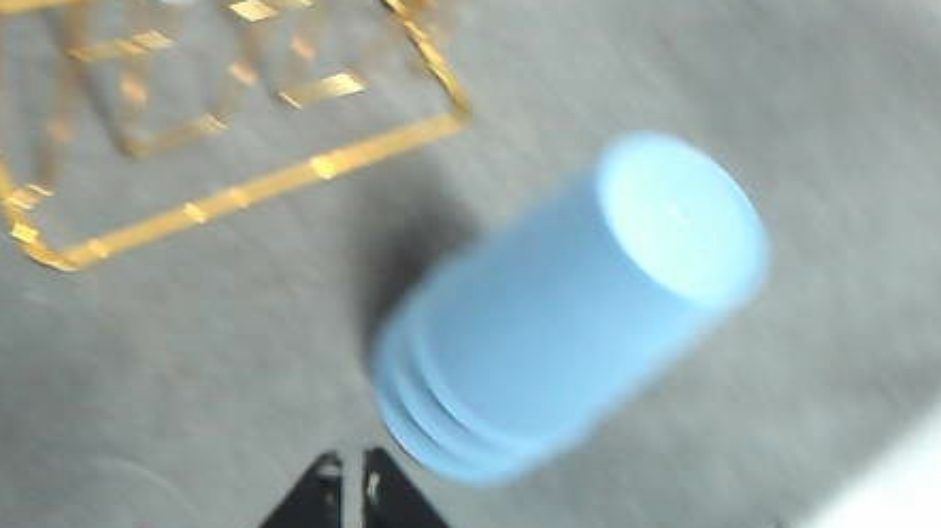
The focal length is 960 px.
how far is the hand from the cupholder at (190, 81) at the finger tips
No need to be exact.
0.35 meters
